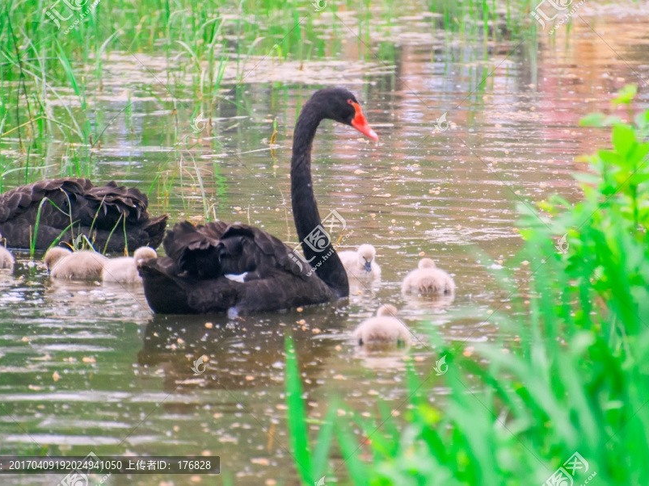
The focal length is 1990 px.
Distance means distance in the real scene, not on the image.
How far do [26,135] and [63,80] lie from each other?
3.39 metres

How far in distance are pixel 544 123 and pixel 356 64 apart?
703 centimetres

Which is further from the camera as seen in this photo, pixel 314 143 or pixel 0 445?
pixel 314 143

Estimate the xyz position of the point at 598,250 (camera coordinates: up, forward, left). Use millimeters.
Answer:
(-26, 6822, -937)

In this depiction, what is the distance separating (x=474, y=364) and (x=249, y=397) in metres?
2.31

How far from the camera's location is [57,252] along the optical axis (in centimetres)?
1278

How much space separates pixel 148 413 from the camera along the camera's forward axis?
8.39 metres

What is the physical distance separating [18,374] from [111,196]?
4.44m

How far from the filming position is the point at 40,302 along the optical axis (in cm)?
1143

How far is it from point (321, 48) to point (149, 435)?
22.0 meters

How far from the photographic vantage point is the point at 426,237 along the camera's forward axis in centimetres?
1363

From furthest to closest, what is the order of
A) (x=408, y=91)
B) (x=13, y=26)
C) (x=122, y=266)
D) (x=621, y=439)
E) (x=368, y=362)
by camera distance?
(x=408, y=91) → (x=13, y=26) → (x=122, y=266) → (x=368, y=362) → (x=621, y=439)

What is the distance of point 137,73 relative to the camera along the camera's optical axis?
25.0 meters

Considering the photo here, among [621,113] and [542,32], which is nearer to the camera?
[621,113]

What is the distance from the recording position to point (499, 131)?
1988 cm

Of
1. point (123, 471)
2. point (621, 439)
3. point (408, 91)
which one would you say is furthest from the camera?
point (408, 91)

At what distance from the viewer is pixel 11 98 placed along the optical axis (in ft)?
72.5

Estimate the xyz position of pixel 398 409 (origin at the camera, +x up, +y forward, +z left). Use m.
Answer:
(-0.70, 8.38, -0.31)

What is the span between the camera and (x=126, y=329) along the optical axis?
10.6m

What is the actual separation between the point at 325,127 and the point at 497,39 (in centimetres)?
1032

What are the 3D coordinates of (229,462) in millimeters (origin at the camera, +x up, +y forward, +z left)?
(-832, 7558, 358)

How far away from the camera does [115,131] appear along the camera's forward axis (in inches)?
792
